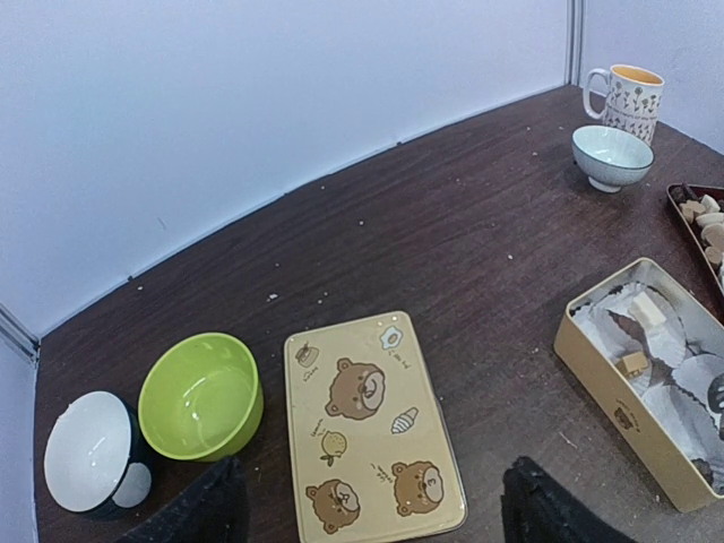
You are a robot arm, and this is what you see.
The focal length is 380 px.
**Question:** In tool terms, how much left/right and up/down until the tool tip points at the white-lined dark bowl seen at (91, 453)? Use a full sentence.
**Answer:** The end effector points straight at the white-lined dark bowl seen at (91, 453) after shifting 10.3 inches left and 6.5 inches down.

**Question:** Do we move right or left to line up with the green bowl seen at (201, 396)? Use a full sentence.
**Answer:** To line up with the green bowl seen at (201, 396), the gripper must shift left.

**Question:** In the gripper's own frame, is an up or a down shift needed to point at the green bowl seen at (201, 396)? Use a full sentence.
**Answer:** To aim directly at the green bowl seen at (201, 396), the end effector must shift, in its own frame, down.

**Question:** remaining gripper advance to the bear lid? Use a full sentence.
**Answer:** Moving straight along its axis, the tool tip reaches the level of the bear lid after 5.6 inches.

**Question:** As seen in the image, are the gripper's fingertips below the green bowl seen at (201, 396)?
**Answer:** Yes.

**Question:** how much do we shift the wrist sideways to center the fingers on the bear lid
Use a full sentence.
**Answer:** Relative to the jaws, the side-to-side position of the bear lid is 0.2 inches left.

